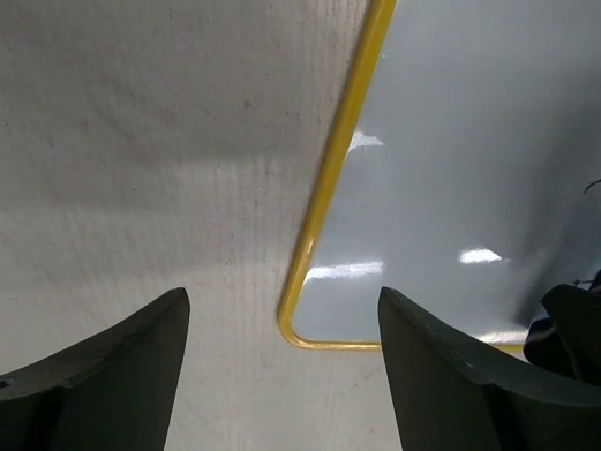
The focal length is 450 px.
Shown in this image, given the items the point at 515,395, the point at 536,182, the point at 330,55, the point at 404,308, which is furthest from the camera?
the point at 536,182

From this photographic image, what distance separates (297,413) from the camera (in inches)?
10.31

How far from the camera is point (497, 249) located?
0.711 feet

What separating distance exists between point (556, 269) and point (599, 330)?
2.13 inches

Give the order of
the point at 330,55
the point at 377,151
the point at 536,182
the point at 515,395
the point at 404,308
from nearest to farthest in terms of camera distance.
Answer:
1. the point at 515,395
2. the point at 404,308
3. the point at 330,55
4. the point at 377,151
5. the point at 536,182

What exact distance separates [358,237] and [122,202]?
0.315 feet

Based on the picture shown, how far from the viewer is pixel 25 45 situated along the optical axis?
0.131m

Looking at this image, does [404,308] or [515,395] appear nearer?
[515,395]

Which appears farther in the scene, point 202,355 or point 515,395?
point 202,355

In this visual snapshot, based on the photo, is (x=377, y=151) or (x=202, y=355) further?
(x=202, y=355)

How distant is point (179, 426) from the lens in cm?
24.7

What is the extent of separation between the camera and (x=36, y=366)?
82 mm

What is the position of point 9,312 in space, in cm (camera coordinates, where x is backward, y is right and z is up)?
(-18.1, -12.1, -3.6)

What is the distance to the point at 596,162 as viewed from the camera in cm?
19.9

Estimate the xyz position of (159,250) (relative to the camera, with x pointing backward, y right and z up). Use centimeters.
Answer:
(-17.9, -5.6, -1.0)

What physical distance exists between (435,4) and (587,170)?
0.353 feet

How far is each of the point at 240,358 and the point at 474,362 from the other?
15.8 cm

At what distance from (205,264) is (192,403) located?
0.096 m

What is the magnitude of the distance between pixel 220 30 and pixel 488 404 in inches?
4.89

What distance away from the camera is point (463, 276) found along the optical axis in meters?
0.223

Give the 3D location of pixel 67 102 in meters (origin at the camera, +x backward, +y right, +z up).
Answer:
(-0.141, -0.074, 0.039)

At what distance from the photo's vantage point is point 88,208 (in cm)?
16.3

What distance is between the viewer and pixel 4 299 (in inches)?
6.98
